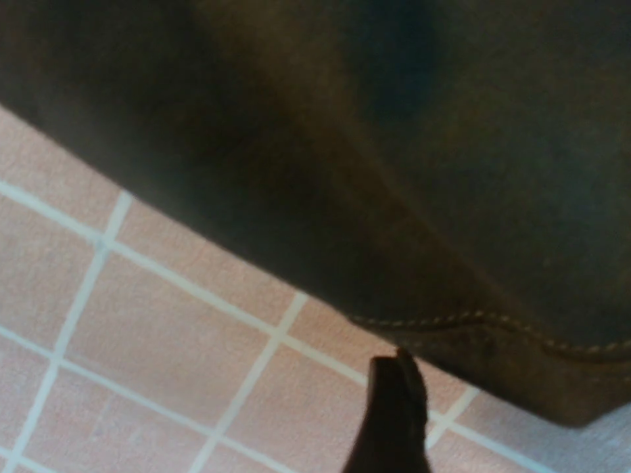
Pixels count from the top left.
Checking: how far is the spot at x=440, y=339 from my camera right now?
Answer: About 12.9 cm.
Which is nearer to the camera, would you say: the spot at x=3, y=433 or the spot at x=616, y=225?
Answer: The spot at x=616, y=225, it seems.
8.2 cm: is the spot at x=568, y=436 farther than that from the camera? True or false?
Answer: True
